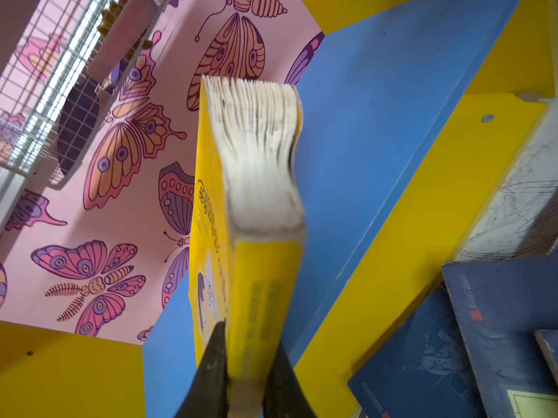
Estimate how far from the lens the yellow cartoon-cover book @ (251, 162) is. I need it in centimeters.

5.7 cm

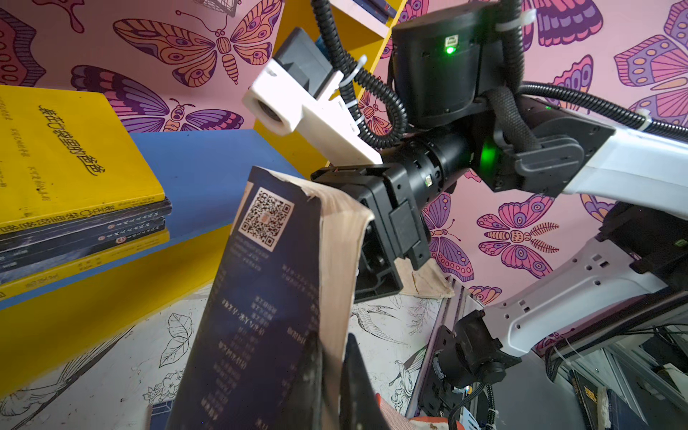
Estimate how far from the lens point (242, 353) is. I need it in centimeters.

9.8 cm

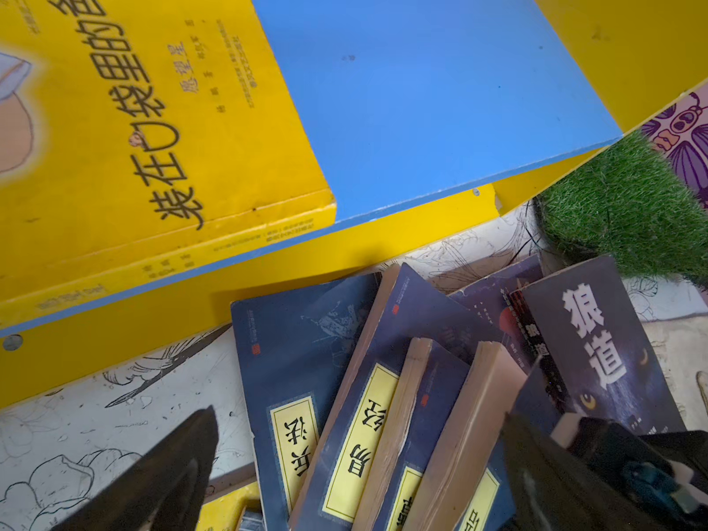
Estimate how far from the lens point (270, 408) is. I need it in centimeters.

21.1 cm

